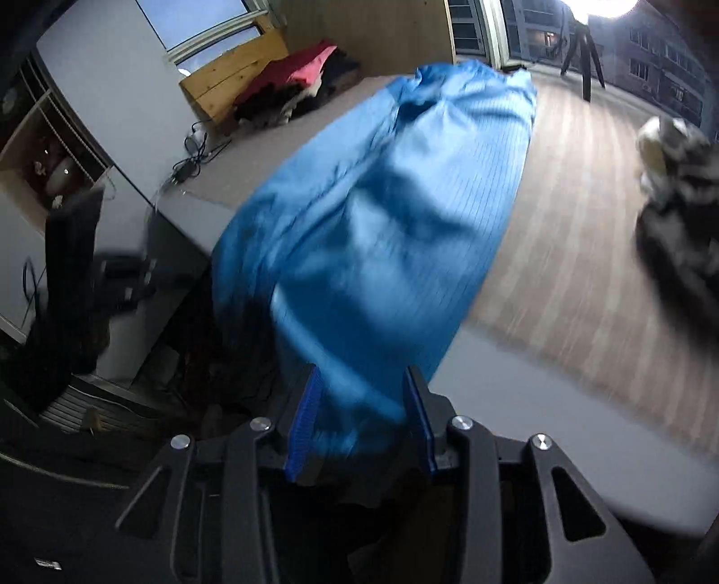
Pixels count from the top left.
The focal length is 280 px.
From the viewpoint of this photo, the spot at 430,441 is 7.2 cm away.
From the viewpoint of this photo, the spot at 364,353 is 18.3 cm away.
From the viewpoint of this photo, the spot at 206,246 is 35.2 cm away.
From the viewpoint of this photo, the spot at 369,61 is 52.6 cm away.
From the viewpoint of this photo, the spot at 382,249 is 20.4 cm away.
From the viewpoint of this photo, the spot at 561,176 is 22.1 cm away.
